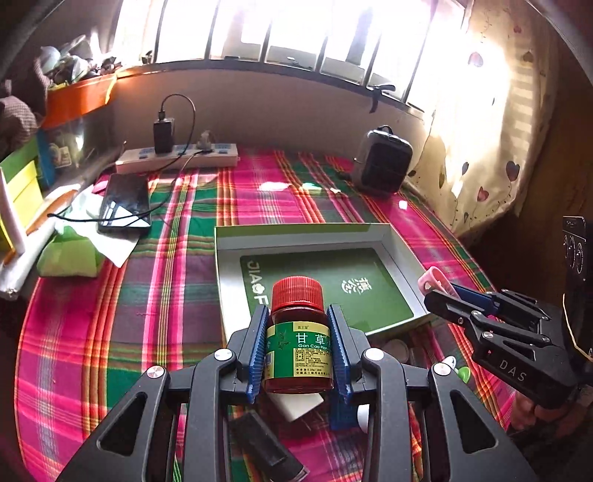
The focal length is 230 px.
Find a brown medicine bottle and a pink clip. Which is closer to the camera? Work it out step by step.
Brown medicine bottle: pixel (297, 340), depth ≈ 9.0 cm
Pink clip: pixel (433, 280), depth ≈ 16.2 cm
Compare the depths: 9.0 < 16.2
Closer to the camera: brown medicine bottle
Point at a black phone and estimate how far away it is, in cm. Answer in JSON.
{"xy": [126, 193], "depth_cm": 26.4}
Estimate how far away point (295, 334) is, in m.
0.092
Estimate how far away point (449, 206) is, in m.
0.564
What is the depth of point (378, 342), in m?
0.203
